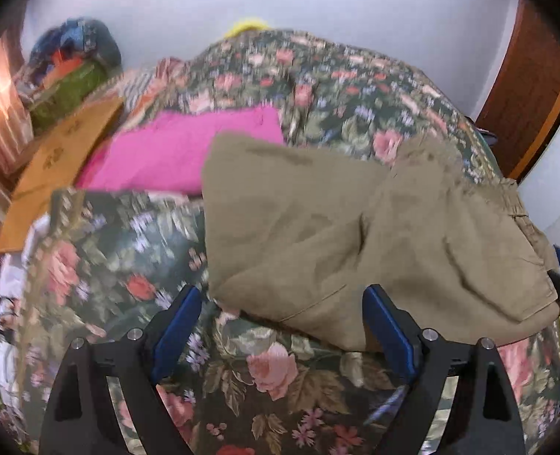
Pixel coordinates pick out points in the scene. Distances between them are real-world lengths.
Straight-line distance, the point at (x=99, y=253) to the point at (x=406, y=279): 22.2 cm.
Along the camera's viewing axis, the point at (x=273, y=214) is 15.2 cm out.
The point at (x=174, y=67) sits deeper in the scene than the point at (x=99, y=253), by 49.2 cm.
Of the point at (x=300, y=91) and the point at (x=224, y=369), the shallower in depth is the point at (x=224, y=369).
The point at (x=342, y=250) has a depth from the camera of 13.1 cm.
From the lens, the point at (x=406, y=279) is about 11.4 cm away.
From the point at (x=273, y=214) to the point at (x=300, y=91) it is 22.6 cm.
